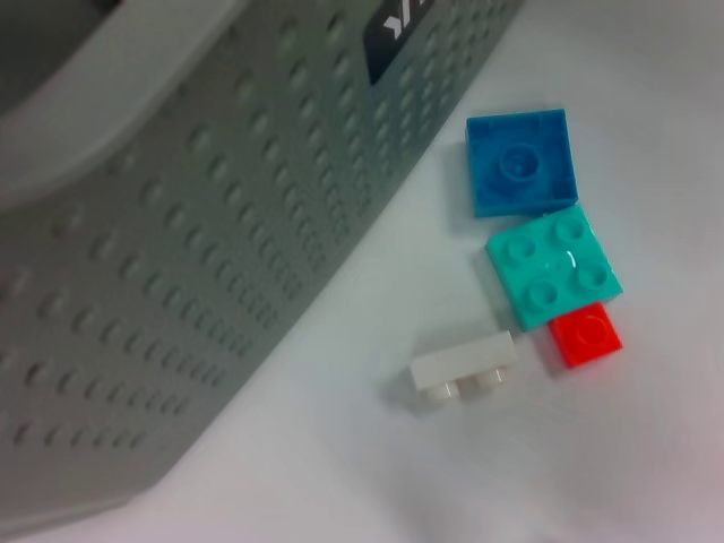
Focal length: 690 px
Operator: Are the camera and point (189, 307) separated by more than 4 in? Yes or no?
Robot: yes
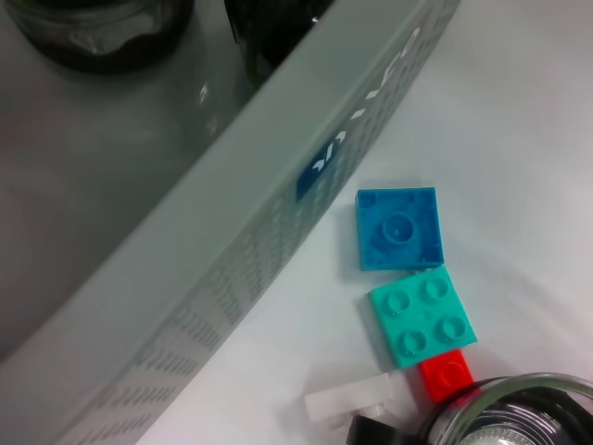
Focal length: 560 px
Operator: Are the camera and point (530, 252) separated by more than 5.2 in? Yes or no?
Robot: yes
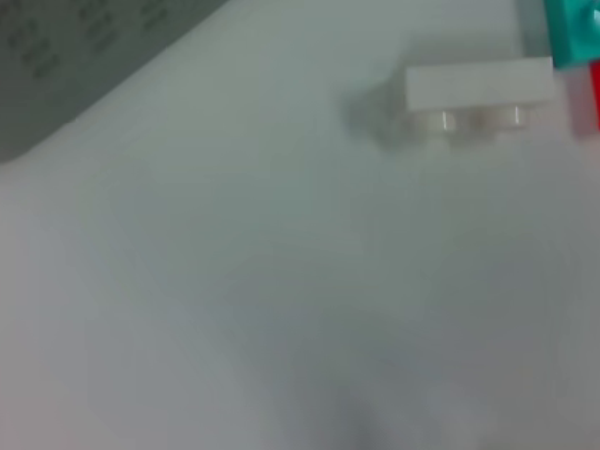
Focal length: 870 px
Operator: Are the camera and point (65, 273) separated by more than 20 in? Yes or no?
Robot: no
